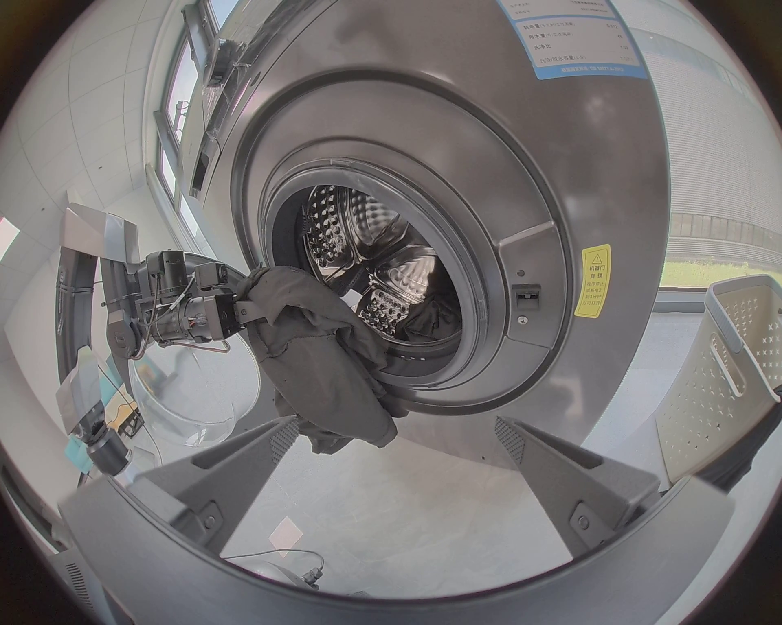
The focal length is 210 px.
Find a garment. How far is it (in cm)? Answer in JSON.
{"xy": [319, 355], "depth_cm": 24.4}
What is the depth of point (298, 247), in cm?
32.3
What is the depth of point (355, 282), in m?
0.557
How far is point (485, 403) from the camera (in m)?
0.242
